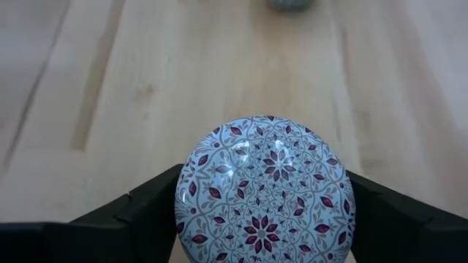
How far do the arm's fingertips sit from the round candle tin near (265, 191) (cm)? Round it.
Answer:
3
